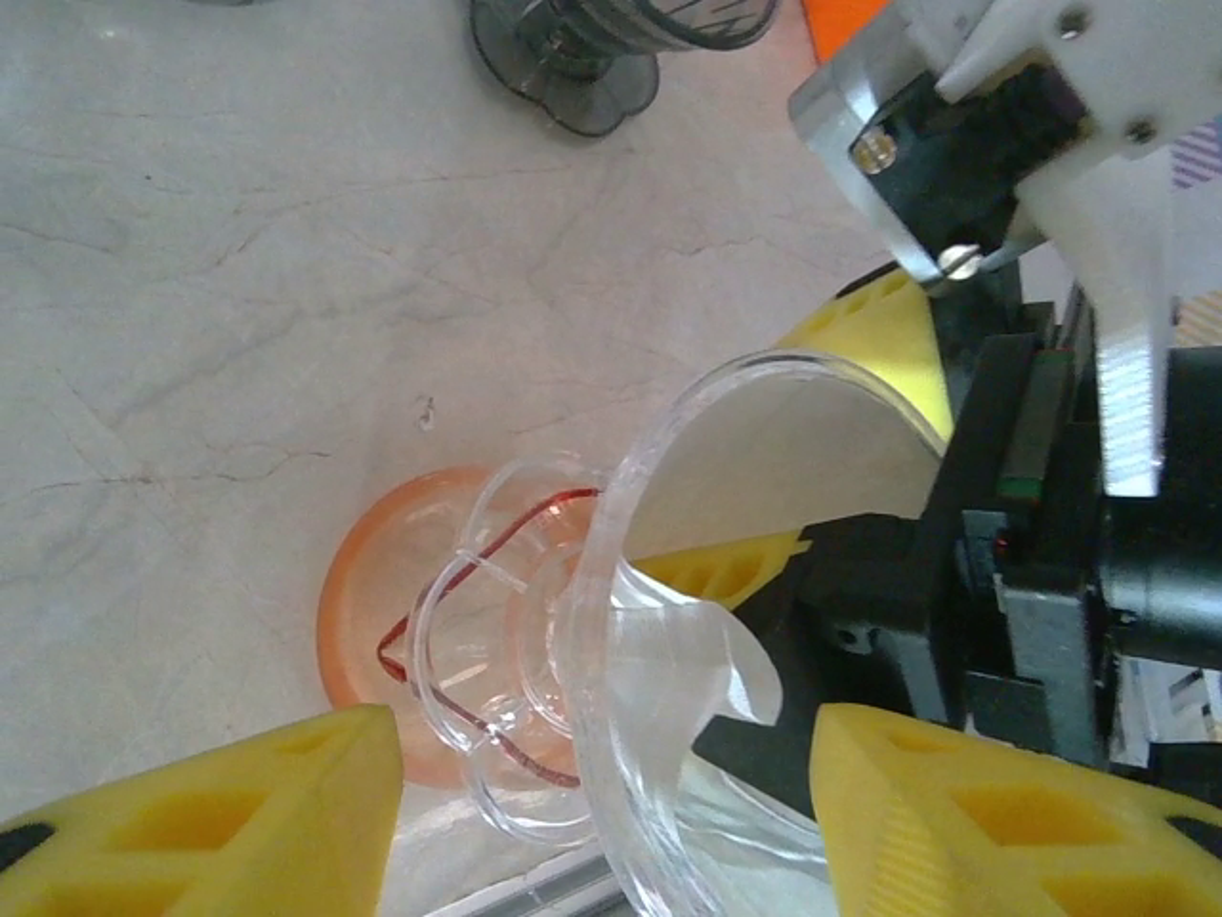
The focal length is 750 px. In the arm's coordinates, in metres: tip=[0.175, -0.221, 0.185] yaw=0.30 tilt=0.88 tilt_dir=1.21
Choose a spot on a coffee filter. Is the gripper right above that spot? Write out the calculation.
Coffee filter: pixel (781, 447)
Spot straight below the gripper: (274, 669)
Gap right in the image ≈ 0.054 m
Gap up in the image ≈ 0.047 m
Image right, in the arm's axes = (cos(yaw), sin(yaw)) = (cos(0.30), sin(0.30)) = (0.955, 0.296)
Image up, in the arm's axes = (-sin(yaw), cos(yaw)) = (-0.296, 0.955)
Move = gap right * image right + gap up * image up = 0.054 * (0.955, 0.296) + 0.047 * (-0.296, 0.955) = (0.038, 0.061) m
Target = tip + move = (0.175, -0.221) + (0.038, 0.061) = (0.213, -0.160) m
Distance to move = sqrt(0.038^2 + 0.061^2) = 0.072 m
Lined up (within 0.02 m)? 0.072 >= 0.02, so no
